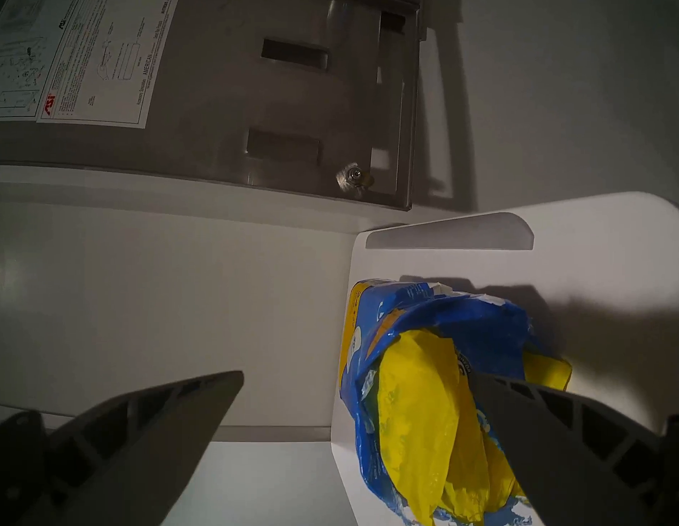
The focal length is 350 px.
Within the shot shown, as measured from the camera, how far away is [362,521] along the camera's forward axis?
482 millimetres

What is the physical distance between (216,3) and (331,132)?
0.737 ft

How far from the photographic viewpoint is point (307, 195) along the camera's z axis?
404 millimetres

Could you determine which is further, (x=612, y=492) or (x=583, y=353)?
(x=583, y=353)

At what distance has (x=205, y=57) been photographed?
39.4 centimetres

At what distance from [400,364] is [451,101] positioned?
0.47 metres

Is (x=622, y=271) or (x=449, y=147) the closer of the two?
(x=622, y=271)

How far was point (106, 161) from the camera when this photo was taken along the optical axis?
36.0 cm

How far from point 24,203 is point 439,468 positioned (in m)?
0.88

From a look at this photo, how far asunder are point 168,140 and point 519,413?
16.31 inches

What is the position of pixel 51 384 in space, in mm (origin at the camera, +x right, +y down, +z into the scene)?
(-601, 244, 635)

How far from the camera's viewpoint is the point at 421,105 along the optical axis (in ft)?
1.66

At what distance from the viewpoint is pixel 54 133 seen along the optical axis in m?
0.35

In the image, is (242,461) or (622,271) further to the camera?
(242,461)

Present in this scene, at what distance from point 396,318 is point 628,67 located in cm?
73.8

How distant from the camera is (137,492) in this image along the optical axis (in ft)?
0.21

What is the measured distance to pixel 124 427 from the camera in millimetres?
73

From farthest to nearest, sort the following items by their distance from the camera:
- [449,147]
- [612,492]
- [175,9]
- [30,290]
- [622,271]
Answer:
[30,290], [449,147], [175,9], [622,271], [612,492]

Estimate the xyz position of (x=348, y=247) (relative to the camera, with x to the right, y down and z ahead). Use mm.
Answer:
(21, -36, 769)

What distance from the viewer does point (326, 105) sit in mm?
419

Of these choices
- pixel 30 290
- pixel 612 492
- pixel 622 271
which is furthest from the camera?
pixel 30 290

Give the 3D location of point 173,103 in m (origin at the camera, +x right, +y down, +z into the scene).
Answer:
(-0.187, -0.180, 0.381)

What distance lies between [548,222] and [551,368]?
9.5 cm
